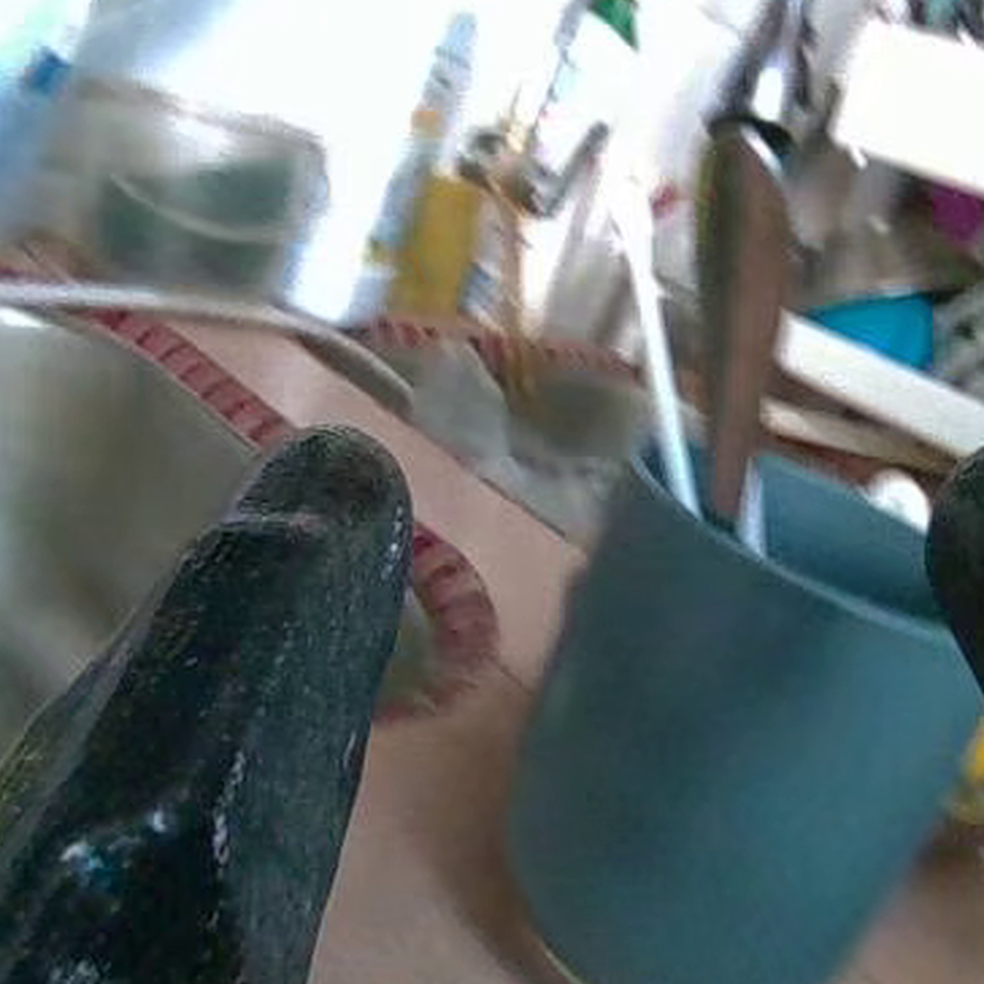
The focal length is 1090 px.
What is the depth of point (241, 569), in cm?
7.3
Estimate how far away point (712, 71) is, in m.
0.917
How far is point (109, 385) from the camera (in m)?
0.485
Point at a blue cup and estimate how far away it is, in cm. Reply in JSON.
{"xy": [744, 739], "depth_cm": 18.8}
